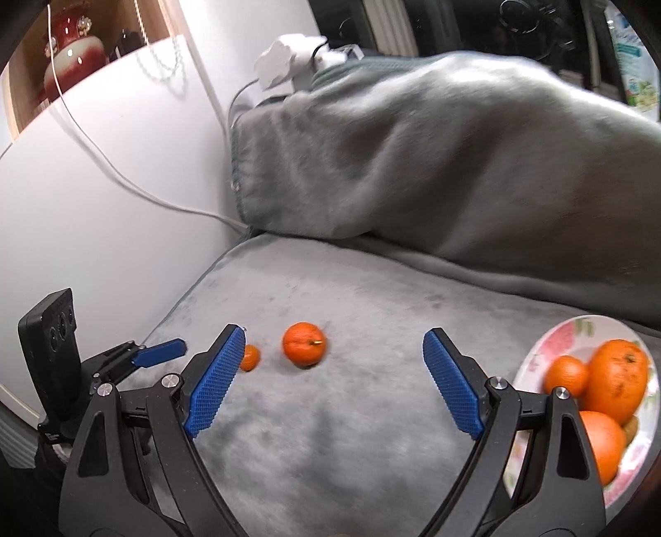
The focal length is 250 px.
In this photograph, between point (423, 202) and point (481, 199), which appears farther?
point (423, 202)

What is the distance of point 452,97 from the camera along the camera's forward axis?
148 mm

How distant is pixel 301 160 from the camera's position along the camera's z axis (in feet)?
0.939

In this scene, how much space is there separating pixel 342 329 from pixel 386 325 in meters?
0.044

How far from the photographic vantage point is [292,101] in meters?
0.240

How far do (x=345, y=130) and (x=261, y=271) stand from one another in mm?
226

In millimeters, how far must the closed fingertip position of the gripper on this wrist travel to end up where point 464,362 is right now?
68

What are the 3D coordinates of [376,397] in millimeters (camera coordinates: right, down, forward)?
(37, 113, 188)

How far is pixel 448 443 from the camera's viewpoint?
0.460 feet

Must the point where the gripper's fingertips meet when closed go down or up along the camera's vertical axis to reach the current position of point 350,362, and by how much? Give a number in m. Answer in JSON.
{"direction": "down", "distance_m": 0.056}

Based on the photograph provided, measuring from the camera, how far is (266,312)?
296 mm

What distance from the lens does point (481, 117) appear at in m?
0.143

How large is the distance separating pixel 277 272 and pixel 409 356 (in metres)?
0.209

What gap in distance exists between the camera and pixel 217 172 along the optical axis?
1.235 ft

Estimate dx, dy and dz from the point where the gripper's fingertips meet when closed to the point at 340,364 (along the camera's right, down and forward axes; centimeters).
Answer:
(0.6, 5.9, 9.2)

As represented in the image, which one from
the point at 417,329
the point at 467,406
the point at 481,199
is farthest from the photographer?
the point at 417,329

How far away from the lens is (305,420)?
18.9cm

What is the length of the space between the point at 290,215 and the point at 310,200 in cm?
5.4

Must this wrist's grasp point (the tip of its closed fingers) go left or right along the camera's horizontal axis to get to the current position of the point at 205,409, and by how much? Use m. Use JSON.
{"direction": "left", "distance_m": 0.043}

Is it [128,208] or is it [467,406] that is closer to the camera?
[467,406]

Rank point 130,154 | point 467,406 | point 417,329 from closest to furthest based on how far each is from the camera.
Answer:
point 467,406
point 417,329
point 130,154

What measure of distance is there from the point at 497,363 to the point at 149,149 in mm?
486

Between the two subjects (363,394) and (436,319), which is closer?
(363,394)

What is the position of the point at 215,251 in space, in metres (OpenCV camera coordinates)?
(-0.202, -0.017, 0.412)

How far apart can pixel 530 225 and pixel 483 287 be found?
91 mm

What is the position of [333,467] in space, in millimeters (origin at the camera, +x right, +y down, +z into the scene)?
(1, 161, 151)

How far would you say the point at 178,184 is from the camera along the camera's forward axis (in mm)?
328
